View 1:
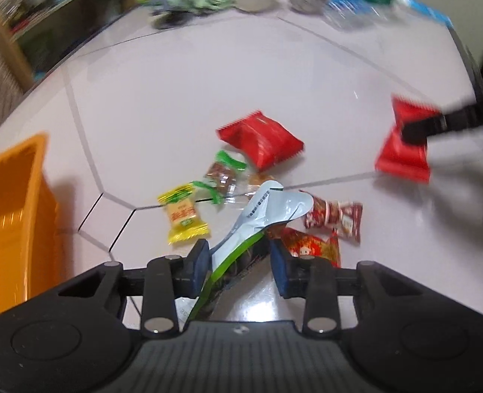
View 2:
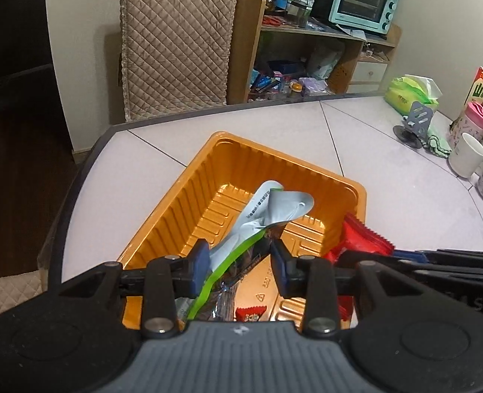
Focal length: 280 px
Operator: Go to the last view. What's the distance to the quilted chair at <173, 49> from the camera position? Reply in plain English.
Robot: Looks like 0.901 m.
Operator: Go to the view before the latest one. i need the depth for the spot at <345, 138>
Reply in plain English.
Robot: Estimated at 0.254 m.
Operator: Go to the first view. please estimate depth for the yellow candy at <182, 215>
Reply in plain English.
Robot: The yellow candy at <182, 215> sits about 0.210 m away.
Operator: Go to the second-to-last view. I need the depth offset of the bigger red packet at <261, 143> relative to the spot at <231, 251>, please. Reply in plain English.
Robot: Something like 0.074 m.
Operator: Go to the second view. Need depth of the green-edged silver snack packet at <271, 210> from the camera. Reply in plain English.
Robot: Roughly 0.154 m.
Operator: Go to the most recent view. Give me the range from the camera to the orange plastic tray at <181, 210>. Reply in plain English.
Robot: 0.299 m from the camera.
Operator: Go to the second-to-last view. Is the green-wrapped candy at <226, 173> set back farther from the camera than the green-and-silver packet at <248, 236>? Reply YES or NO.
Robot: YES
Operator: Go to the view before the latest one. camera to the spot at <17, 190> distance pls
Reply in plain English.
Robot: 0.222 m from the camera.
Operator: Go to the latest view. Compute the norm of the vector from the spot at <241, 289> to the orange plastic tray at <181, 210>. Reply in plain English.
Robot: roughly 0.108 m
